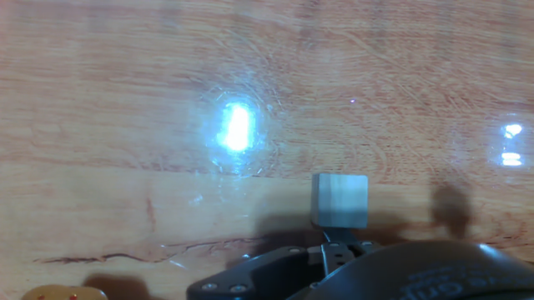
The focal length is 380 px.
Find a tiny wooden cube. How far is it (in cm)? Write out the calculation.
Location: (338, 190)
Edge pixels: (312, 200), (367, 201)
Size in the image = √((367 − 312)² + (201 − 200)²) = 55 px
Physical size ≈ 3.2 cm
Distance = focal length × physical size ÷ size in the image = 380 × 3.2 ÷ 55 = 22.1 cm
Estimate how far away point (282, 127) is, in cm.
24.2
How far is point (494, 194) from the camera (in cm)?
24.7
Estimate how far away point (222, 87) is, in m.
0.241
